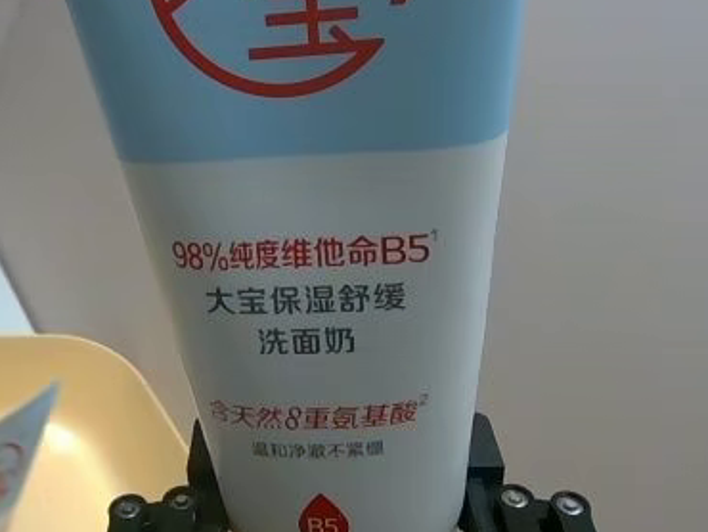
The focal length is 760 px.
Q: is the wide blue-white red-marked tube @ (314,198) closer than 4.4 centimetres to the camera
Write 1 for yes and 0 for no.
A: 0
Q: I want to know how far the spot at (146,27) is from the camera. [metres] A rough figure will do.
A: In camera coordinates, the spot at (146,27) has a depth of 0.09 metres.
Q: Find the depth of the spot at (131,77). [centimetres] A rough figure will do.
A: Seen from the camera, the spot at (131,77) lies at a depth of 10 centimetres.
